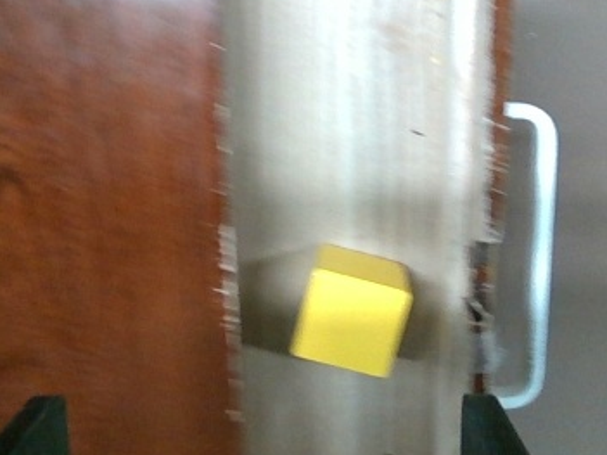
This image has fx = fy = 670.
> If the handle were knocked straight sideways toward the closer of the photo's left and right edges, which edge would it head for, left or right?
Right
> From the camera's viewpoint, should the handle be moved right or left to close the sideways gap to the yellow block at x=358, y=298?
Left
